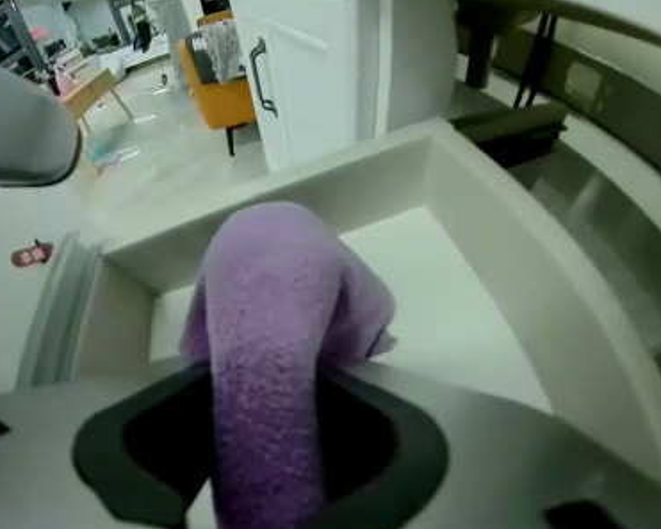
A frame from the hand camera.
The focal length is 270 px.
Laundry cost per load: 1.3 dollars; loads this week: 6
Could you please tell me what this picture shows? A gripper is holding a fluffy purple cloth over an open white drawer, with a room visible behind.
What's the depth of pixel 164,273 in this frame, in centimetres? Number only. 15.5
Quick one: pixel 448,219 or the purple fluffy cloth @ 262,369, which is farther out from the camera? pixel 448,219
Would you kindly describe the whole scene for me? In the foreground, a dark-tipped gripper holds a purple cloth over an open, otherwise empty-looking white drawer. Behind it are a white cabinet door with a dark handle and an orange chair with cloth draped over it. Further back, a light wooden table stands on a pale, shiny floor.
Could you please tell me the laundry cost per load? The laundry cost is 1.3 dollars per load.
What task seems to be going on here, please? Handling a cloth at a drawer
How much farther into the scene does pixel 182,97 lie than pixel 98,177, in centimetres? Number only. 54.3
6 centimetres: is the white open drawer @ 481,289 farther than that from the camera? yes
